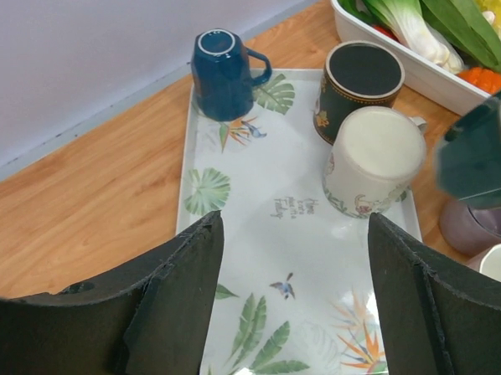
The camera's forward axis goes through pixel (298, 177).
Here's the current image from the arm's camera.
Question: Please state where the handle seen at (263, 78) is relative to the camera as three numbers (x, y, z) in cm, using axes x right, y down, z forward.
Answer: (-5.4, -15.4, 56.1)

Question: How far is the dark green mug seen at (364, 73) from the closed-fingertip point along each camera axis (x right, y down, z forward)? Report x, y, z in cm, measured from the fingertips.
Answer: (8.4, -14.8, 30.3)

